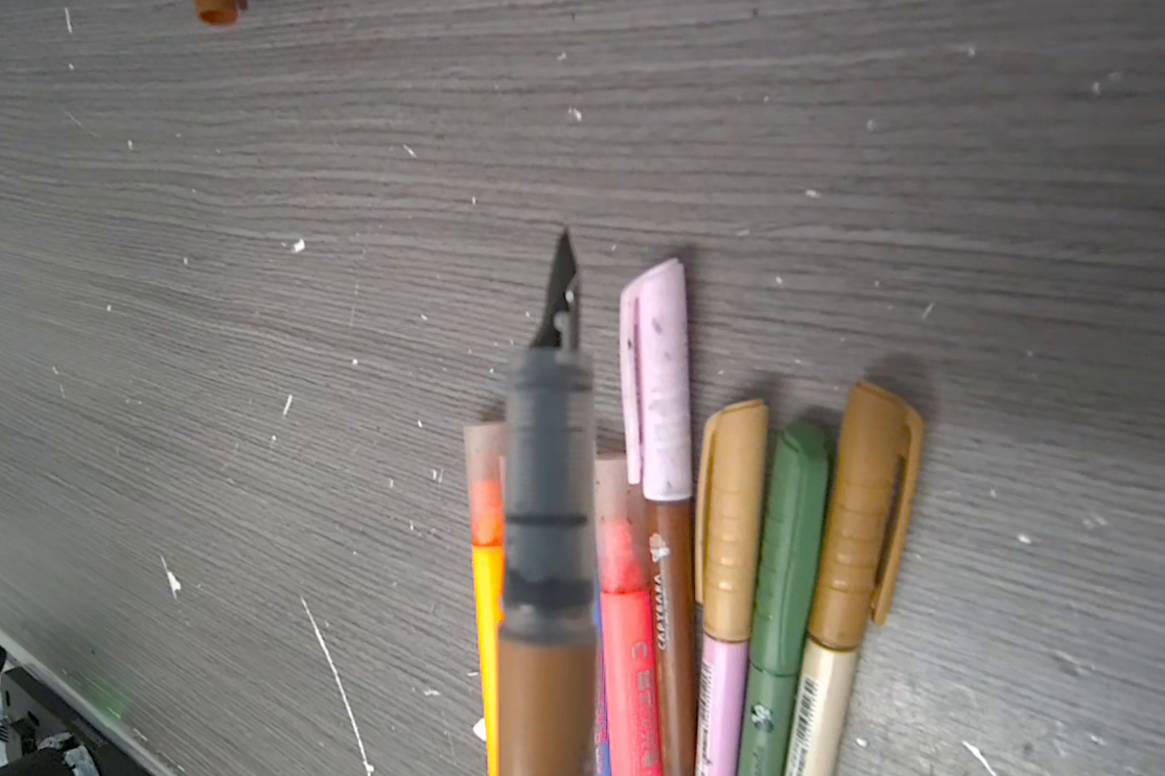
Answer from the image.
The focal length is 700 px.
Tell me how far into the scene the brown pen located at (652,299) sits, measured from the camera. 178 mm
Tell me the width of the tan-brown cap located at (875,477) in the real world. 19 mm
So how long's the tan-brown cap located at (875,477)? 58 mm
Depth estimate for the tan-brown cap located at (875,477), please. 158 mm
